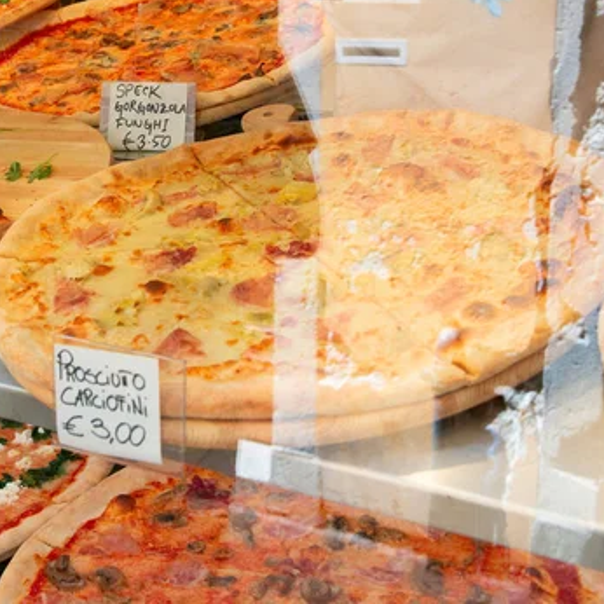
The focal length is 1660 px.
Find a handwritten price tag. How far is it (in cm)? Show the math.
Pixel: (107, 404)
Edge pixels: (56, 346), (161, 463)
Apparent span = sqrt((161 - 56)^2 + (463 - 346)^2) = 157 px
True span ≈ 10.4 cm
Distance = focal length * true span / apparent span = 1660 * 10.4 / 157 = 110.0 cm
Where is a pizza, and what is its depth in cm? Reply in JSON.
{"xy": [316, 262], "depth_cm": 115.3}
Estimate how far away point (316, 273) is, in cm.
114.6
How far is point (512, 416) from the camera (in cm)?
104.3
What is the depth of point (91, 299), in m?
1.207
